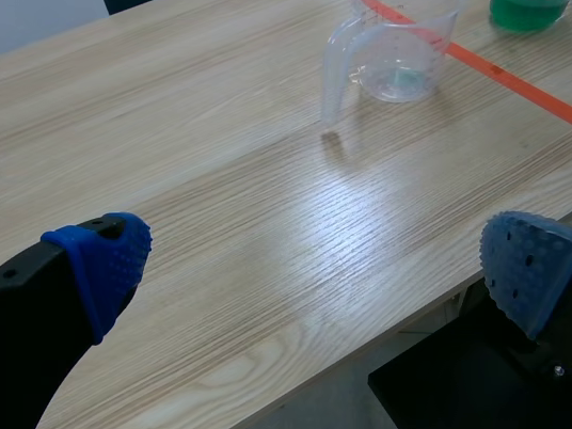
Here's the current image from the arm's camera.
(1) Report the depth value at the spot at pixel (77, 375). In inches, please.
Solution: Roughly 10.6 in
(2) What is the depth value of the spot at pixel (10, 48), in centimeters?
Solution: Roughly 75.5 cm
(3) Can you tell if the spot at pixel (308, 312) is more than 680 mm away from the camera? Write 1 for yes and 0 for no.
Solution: 0
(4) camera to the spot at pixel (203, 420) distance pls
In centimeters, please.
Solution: Roughly 24.5 cm
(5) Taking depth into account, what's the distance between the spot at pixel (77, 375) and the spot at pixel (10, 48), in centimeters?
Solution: Roughly 73.4 cm
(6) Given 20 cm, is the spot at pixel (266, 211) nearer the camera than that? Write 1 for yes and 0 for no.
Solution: 0
